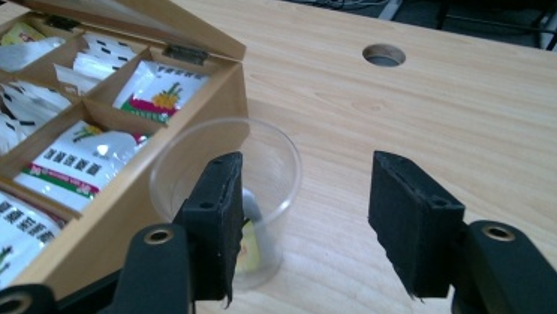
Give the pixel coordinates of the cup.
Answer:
(273, 201)

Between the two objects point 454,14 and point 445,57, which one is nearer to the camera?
point 445,57

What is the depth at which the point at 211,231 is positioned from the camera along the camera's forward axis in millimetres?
70

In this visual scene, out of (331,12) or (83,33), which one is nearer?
(83,33)

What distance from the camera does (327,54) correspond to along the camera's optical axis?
381 mm

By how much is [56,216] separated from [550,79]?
456 mm

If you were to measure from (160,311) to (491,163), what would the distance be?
0.298 m

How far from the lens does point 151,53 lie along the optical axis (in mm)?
258

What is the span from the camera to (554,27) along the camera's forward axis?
5.125 ft

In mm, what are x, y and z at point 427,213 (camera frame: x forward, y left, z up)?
(70, -32, -12)

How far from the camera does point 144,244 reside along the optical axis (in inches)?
2.50

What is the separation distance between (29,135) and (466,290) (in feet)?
0.790

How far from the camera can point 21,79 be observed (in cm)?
23.3

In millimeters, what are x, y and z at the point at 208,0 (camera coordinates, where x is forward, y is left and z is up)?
(479, 103, 233)

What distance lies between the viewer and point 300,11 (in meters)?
0.452

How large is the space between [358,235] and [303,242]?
4.0 cm

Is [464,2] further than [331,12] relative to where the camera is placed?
Yes

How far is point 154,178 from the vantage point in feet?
0.541
